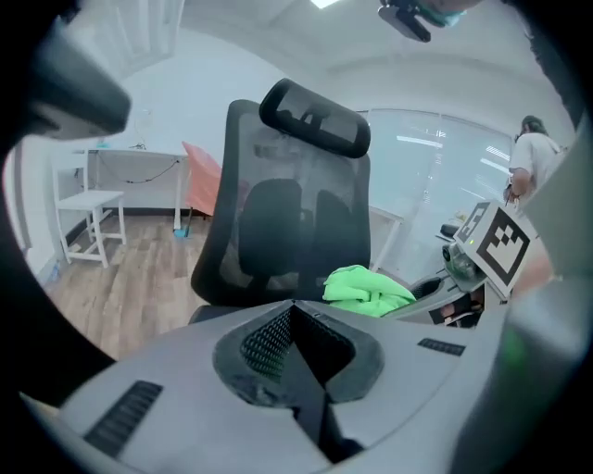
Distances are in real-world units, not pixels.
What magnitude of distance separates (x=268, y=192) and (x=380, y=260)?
1.68m

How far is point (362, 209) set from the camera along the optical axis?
418 mm

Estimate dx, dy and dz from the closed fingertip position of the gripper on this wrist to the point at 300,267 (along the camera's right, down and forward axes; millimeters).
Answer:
(7, 28, 231)

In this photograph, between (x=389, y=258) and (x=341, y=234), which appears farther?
(x=389, y=258)

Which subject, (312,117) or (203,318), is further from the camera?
(312,117)

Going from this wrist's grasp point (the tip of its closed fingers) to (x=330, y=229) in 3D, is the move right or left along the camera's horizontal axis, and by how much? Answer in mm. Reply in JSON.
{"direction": "right", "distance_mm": 88}

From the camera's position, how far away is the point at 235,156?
0.911 ft

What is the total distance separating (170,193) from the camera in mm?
1393

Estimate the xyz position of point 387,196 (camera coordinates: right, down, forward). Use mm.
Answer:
(1334, -543, 1747)

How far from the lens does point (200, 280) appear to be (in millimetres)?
246

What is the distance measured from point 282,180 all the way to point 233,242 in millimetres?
181

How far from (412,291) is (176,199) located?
2042mm

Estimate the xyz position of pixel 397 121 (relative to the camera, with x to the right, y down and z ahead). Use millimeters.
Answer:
(1556, -1721, 1482)

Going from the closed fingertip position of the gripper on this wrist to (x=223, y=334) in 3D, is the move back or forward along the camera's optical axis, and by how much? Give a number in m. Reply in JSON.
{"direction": "back", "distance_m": 0.055}

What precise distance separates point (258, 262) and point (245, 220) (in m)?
0.09

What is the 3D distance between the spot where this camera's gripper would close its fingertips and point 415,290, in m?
0.18

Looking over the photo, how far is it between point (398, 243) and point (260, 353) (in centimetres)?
214.7

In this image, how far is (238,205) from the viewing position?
0.878 feet

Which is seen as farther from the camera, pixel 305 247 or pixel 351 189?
pixel 351 189

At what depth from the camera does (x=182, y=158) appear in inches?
42.48

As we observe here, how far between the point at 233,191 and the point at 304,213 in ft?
0.56

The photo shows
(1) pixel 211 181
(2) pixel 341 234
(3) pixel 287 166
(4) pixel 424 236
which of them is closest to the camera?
(3) pixel 287 166

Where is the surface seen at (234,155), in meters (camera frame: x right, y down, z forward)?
(-0.135, -0.178, 0.277)

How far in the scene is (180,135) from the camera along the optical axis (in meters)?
1.19

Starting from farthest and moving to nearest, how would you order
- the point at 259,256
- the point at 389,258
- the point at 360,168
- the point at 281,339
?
1. the point at 389,258
2. the point at 360,168
3. the point at 259,256
4. the point at 281,339

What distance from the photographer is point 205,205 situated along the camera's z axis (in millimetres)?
1165

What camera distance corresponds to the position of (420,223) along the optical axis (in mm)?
1446
